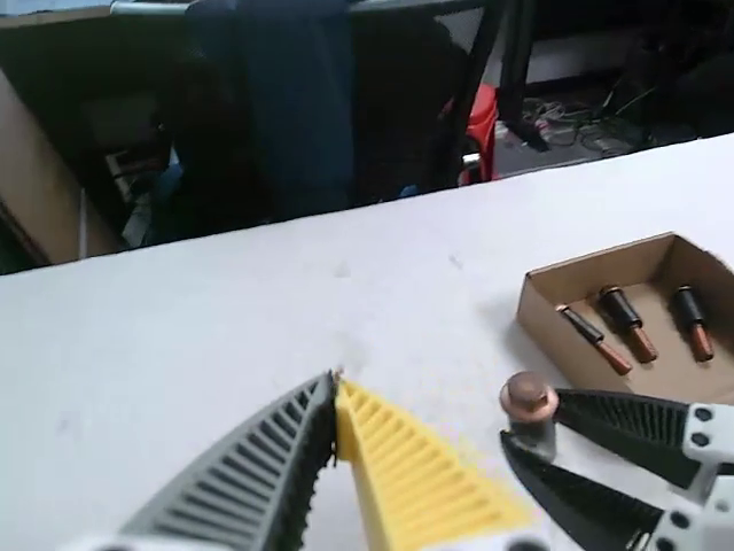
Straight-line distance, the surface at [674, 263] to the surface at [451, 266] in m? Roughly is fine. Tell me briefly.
About 0.20 m apart.
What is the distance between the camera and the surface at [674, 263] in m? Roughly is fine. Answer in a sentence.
I'd estimate 0.47 m.
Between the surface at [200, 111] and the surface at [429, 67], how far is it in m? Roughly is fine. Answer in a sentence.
It's about 0.34 m.
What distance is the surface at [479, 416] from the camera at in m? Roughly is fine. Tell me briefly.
Approximately 0.37 m.
